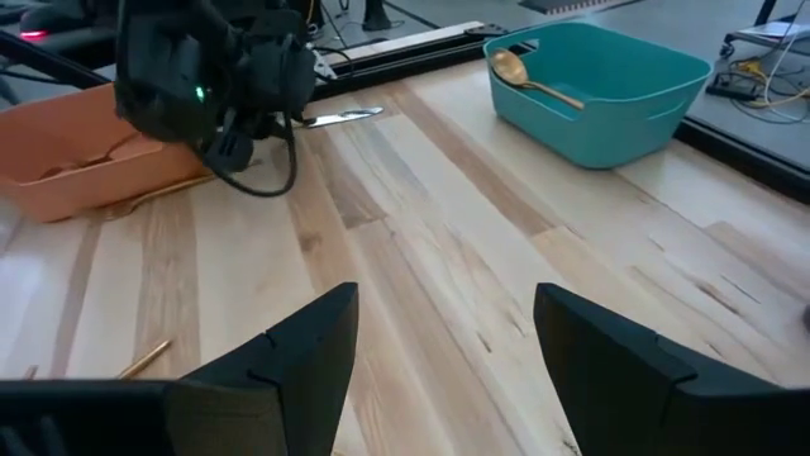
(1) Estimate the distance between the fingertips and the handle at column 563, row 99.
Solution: 41.4cm.
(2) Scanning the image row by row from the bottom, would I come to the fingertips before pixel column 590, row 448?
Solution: No.
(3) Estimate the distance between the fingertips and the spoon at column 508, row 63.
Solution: 42.8cm.
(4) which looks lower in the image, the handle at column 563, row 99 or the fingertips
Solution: The fingertips.
